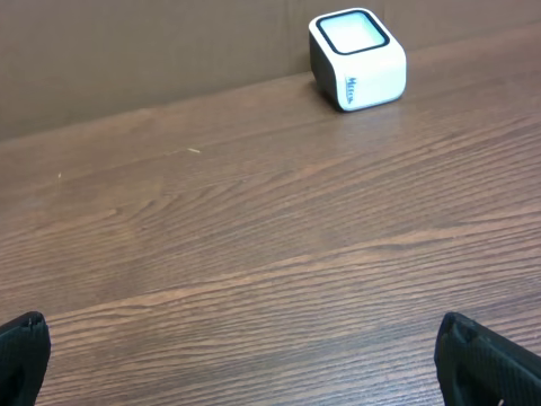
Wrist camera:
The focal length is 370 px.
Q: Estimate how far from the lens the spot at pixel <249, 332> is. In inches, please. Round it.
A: Estimated at 10 inches.
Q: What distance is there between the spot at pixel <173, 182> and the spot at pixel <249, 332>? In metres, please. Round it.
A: About 0.21 metres apart.
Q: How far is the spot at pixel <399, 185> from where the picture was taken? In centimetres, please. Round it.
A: It's roughly 35 centimetres from the lens.
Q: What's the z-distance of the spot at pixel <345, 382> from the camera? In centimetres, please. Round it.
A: The camera is 21 centimetres from the spot at pixel <345, 382>.
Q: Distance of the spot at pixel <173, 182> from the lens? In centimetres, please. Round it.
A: I'd say 39 centimetres.
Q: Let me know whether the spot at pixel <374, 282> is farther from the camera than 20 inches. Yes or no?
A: no
